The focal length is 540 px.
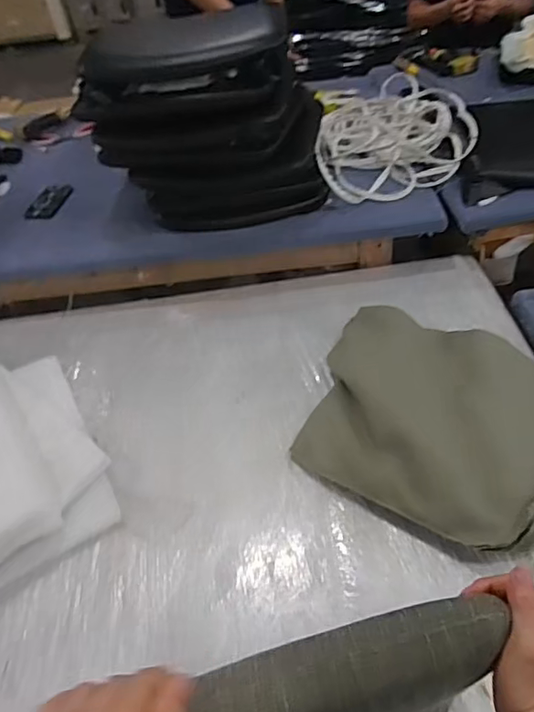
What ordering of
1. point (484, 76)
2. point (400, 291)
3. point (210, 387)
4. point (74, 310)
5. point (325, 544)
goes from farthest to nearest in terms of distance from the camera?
point (484, 76) > point (74, 310) > point (400, 291) > point (210, 387) > point (325, 544)

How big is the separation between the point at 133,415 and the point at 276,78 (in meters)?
0.77

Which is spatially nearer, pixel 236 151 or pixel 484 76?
pixel 236 151

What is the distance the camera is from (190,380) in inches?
46.79

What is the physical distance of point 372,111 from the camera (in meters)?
1.63

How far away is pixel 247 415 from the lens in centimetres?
108.6

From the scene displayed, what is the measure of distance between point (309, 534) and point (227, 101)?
892mm

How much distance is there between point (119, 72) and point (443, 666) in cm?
119.1

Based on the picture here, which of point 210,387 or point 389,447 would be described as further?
point 210,387

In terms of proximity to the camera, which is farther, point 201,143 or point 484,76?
point 484,76

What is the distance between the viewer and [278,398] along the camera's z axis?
1.11m

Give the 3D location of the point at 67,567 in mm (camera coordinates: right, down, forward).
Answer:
(-335, 356, 915)

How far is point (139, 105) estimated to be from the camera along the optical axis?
3.925 ft

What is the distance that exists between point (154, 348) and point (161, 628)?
2.130ft

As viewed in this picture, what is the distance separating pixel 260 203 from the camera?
132.7 cm

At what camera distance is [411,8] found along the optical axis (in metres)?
2.12

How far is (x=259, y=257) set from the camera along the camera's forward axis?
1.39m

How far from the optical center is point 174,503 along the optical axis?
0.96m

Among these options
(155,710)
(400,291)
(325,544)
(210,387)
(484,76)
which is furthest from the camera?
(484,76)

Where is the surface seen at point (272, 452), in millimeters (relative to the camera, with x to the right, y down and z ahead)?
(10, 184, 1018)

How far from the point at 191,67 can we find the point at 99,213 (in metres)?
0.60

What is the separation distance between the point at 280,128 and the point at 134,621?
3.379 feet

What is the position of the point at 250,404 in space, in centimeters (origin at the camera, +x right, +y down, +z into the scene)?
(-3.3, 10.0, 110.6)
